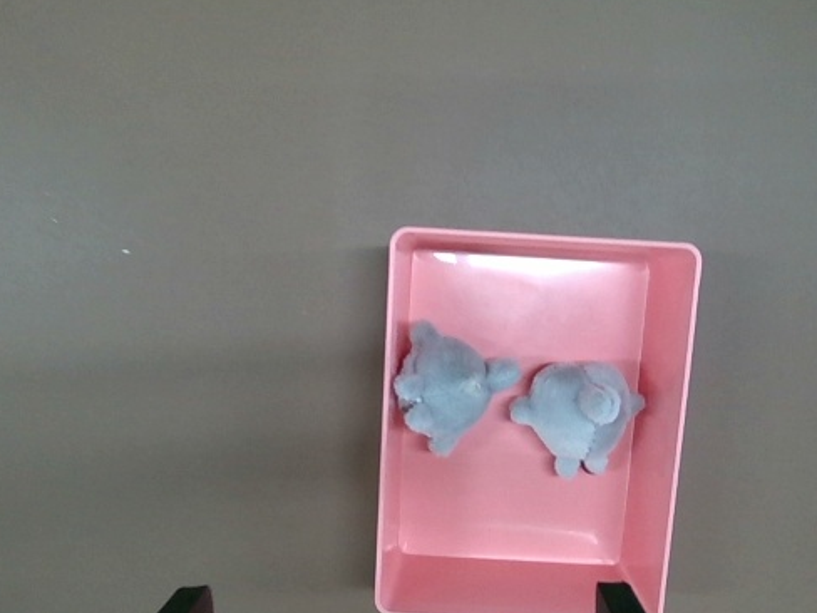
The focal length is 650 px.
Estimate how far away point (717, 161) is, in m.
0.578
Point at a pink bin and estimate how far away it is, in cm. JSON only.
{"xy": [489, 540], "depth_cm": 63.2}
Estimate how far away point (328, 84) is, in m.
0.574
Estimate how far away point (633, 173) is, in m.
0.581
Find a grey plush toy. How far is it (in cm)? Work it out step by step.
Location: (446, 386)
Edge pixels: (428, 435), (468, 345)
Span in the image = √((468 − 428)² + (435 − 345)²) = 98 px
Actual span ≈ 8.5 cm
Distance = focal length × actual span ÷ span in the image = 650 × 8.5 ÷ 98 = 56.4 cm
